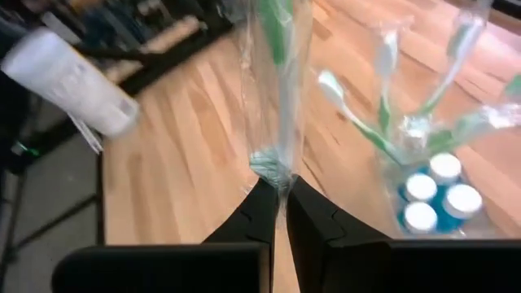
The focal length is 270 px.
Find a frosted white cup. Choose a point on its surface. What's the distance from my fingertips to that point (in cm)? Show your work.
Where the fingertips would meet: at (284, 189), depth: about 10.9 cm
Frosted white cup: at (42, 63), depth: about 43.2 cm
Forward = object depth - fingertip depth = 43.2 - 10.9 = 32.3 cm
Right of the fingertips: about -36.7 cm
Down from the fingertips: about -15.1 cm
Straight-line distance = sqrt(forward^2 + right^2 + down^2) = sqrt(32.3^2 + (-36.7)^2 + (-15.1)^2) = 51.2 cm
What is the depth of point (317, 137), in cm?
39.7
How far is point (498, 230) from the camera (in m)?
0.265
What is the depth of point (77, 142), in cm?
64.5
